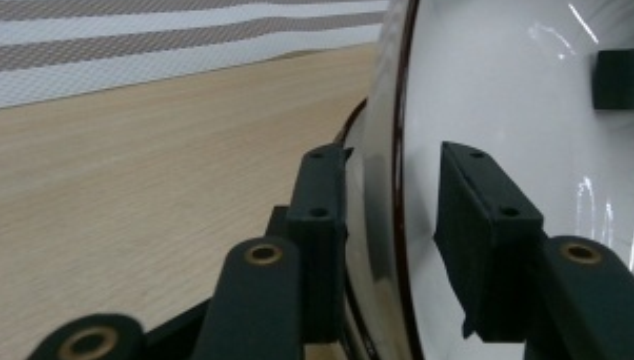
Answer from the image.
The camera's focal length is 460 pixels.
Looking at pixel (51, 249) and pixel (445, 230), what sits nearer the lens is pixel (445, 230).
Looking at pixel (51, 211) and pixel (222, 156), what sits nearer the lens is pixel (51, 211).
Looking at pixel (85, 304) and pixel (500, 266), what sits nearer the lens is pixel (500, 266).
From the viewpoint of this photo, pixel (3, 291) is 11.5 cm away.
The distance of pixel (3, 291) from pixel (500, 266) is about 11.2 cm.
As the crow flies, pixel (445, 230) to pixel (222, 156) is 10.1 cm.
